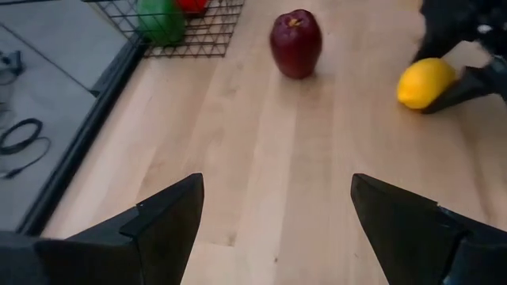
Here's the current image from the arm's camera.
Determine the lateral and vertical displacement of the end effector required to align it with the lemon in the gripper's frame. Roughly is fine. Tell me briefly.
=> 18 cm to the right and 3 cm up, roughly.
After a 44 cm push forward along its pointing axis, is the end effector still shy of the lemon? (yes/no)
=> no
